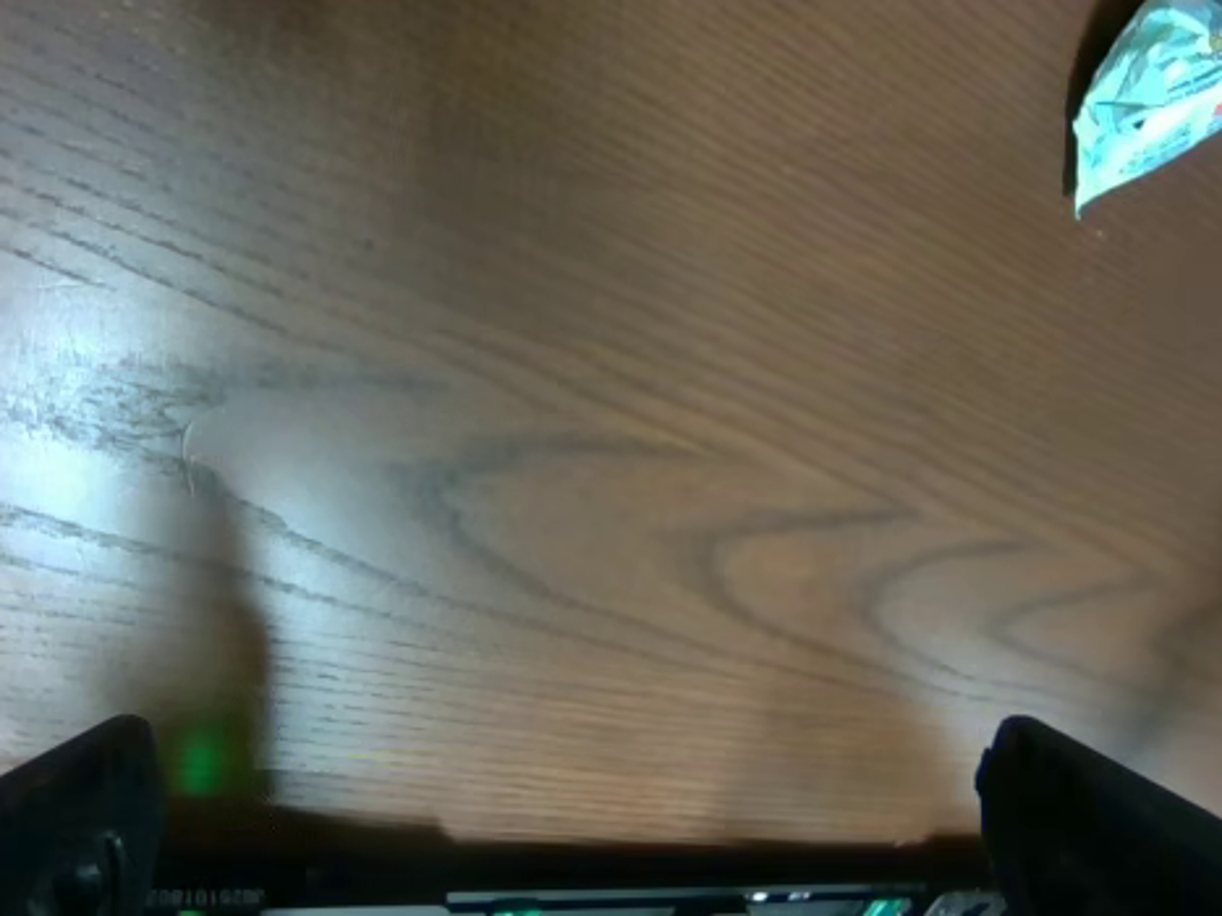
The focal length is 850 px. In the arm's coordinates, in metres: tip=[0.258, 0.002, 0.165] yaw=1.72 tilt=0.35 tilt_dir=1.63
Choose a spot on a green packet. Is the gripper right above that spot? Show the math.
Green packet: pixel (1212, 51)
Spot straight below the gripper: (348, 313)
Offset right in the picture ≈ 0.298 m
Offset up in the picture ≈ 0.067 m
Picture right, in the arm's axes = (cos(yaw), sin(yaw)) = (cos(1.72), sin(1.72)) = (-0.149, 0.989)
Picture up, in the arm's axes = (-sin(yaw), cos(yaw)) = (-0.989, -0.149)
Move = offset right × picture right + offset up × picture up = 0.298 × (-0.149, 0.989) + 0.067 × (-0.989, -0.149) = (-0.111, 0.285) m
Target = tip + move = (0.258, 0.002) + (-0.111, 0.285) = (0.147, 0.287) m
Length of the move = √((-0.111)² + 0.285²) = 0.306 m
Lined up (within 0.02 m)? 0.306 ≥ 0.02, so no
